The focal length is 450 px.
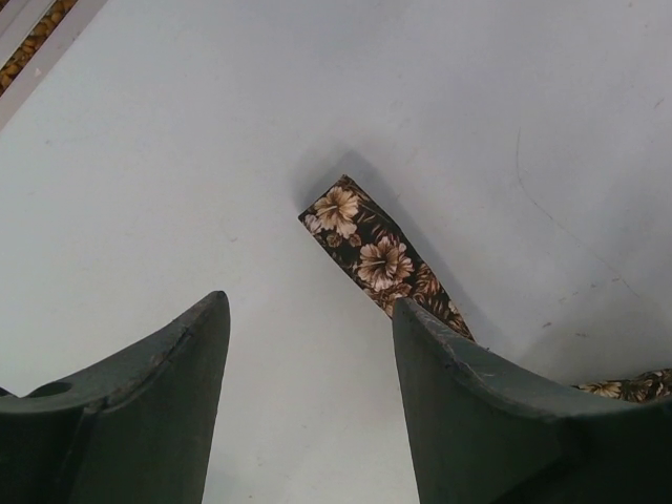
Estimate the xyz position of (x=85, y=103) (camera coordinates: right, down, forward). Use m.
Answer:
(-0.137, -0.081, 0.239)

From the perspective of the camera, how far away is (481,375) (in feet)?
0.272

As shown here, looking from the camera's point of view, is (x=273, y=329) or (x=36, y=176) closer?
(x=36, y=176)

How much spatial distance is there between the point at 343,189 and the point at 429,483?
0.599 ft

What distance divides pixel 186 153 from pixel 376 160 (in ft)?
0.376

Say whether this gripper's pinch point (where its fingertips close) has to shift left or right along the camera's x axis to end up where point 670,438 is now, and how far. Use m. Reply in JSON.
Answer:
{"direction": "right", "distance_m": 0.038}

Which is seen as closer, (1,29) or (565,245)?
(1,29)

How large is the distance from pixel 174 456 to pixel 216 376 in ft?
0.129

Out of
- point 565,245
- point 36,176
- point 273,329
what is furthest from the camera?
point 565,245

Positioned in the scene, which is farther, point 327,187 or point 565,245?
point 565,245

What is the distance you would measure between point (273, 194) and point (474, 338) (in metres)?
0.172

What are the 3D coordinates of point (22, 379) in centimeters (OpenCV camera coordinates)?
(-18.4, 7.5, 25.4)

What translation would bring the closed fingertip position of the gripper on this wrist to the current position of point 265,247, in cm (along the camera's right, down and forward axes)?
(-3.4, -2.1, 12.7)

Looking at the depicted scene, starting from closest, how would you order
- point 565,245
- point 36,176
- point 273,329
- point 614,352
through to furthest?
point 36,176 < point 273,329 < point 565,245 < point 614,352

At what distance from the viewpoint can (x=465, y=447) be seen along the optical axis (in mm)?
80

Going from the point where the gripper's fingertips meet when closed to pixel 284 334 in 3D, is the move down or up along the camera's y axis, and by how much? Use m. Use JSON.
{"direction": "down", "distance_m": 0.035}

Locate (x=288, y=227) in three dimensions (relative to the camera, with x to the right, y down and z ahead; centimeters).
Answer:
(-3.0, -1.5, 27.7)

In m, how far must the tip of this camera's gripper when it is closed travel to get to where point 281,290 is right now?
0.136

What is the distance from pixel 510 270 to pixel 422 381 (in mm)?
235

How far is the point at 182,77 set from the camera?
0.248 m

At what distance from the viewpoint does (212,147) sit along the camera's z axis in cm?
25.9

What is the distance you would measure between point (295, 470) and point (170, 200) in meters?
0.199

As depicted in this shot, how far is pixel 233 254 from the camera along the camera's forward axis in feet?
0.892

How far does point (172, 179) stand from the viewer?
0.256 meters

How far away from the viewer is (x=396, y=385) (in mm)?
315

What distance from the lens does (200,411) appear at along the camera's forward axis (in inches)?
4.46

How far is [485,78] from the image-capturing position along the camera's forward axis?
29.1 cm
